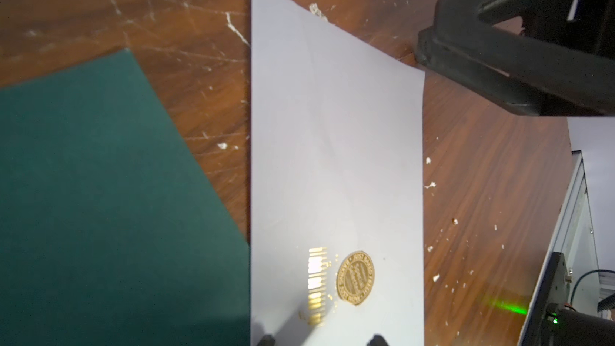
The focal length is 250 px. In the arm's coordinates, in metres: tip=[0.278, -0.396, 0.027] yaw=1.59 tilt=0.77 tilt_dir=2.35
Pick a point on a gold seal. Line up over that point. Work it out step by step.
Gold seal: pixel (355, 278)
Spot straight below the gripper: (306, 330)
Gap right in the picture ~ 0.028 m
Gap up in the picture ~ 0.015 m
Picture right, in the arm's axes = (cos(yaw), sin(yaw)) = (cos(1.59), sin(1.59)) = (-0.019, 1.000)
Picture up, in the arm's axes = (-sin(yaw), cos(yaw)) = (-1.000, -0.019)
Move = gap right * picture right + gap up * picture up = 0.028 * (-0.019, 1.000) + 0.015 * (-1.000, -0.019) = (-0.016, 0.028) m
Goal = tip + move = (0.278, -0.396) + (-0.016, 0.028) = (0.262, -0.368) m
Distance to move = sqrt((-0.016)**2 + 0.028**2) = 0.032 m
Lined up already (within 0.02 m)? 0.032 >= 0.02, so no
